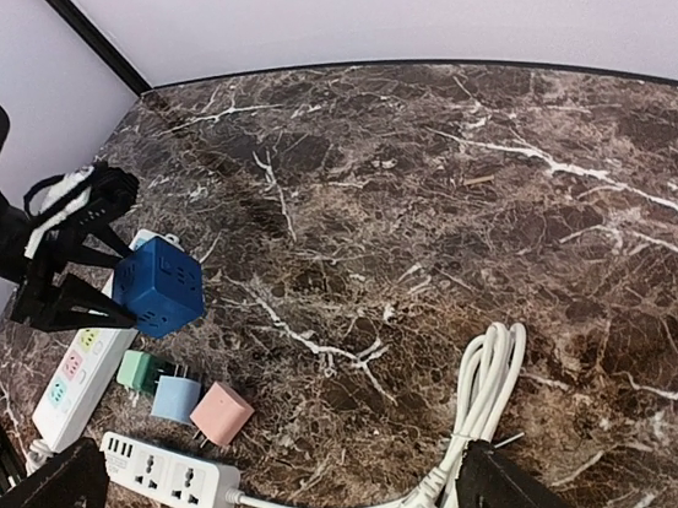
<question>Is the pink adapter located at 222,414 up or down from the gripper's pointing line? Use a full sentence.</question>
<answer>To aim directly at the pink adapter located at 222,414, the end effector must shift, in its own frame, down.</answer>
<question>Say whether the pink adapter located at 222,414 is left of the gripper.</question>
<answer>yep</answer>
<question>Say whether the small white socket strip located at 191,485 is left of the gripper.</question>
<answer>yep</answer>
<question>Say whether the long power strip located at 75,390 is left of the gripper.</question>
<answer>yep</answer>
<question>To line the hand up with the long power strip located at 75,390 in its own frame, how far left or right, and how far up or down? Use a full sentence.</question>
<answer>Aligning the claw with the long power strip located at 75,390 in the gripper's frame takes 0.248 m to the left and 0.248 m down.</answer>
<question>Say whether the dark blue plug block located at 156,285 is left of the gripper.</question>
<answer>yep</answer>
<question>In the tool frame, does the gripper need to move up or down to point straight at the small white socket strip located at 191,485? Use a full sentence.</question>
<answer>In the end effector's frame, the vertical direction toward the small white socket strip located at 191,485 is down.</answer>
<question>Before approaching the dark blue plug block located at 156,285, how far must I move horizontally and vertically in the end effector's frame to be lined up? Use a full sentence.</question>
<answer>To center the dark blue plug block located at 156,285 on the tool axis, the gripper moves 0.101 m to the left and 0.072 m down.</answer>
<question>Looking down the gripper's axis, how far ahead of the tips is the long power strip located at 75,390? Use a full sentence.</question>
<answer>To be level with the long power strip located at 75,390, the gripper must still advance 0.267 m.</answer>
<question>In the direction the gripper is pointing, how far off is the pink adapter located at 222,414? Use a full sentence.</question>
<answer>Ignoring sideways offset, the pink adapter located at 222,414 is ahead of the fingertips along the gripper's pointing direction by 0.187 m.</answer>
